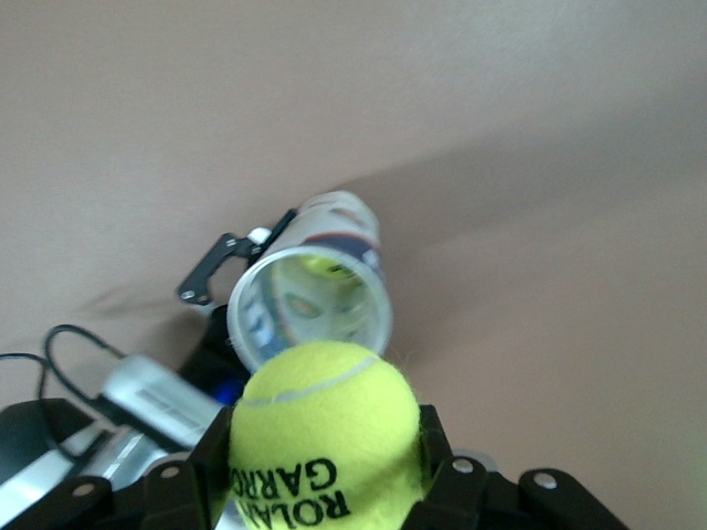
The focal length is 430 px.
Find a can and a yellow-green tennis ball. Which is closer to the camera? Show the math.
Can: at (315, 287), depth ≈ 30.2 cm
Yellow-green tennis ball: at (325, 455), depth ≈ 11.3 cm
Compare the depths: 11.3 < 30.2
Closer: yellow-green tennis ball
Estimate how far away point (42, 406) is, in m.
0.291
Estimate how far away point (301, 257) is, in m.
0.300
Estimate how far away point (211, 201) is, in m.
0.406
